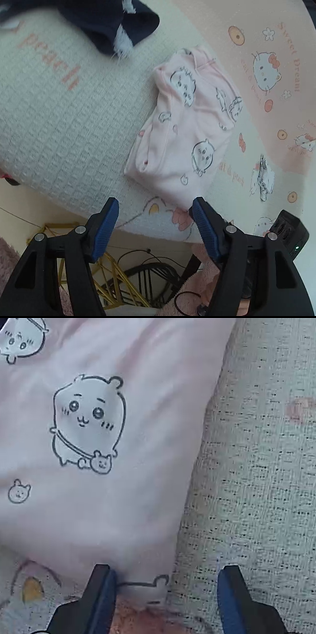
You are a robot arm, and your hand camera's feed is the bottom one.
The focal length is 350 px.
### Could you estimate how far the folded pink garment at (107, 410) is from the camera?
In camera coordinates, the folded pink garment at (107, 410) has a depth of 0.135 metres.

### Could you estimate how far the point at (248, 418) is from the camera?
In camera coordinates, the point at (248, 418) has a depth of 0.147 metres.

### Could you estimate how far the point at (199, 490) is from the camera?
In camera coordinates, the point at (199, 490) has a depth of 0.143 metres.

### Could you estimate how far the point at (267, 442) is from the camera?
In camera coordinates, the point at (267, 442) has a depth of 0.140 metres.

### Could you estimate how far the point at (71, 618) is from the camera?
In camera coordinates, the point at (71, 618) has a depth of 0.088 metres.

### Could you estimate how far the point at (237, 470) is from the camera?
In camera coordinates, the point at (237, 470) has a depth of 0.140 metres.

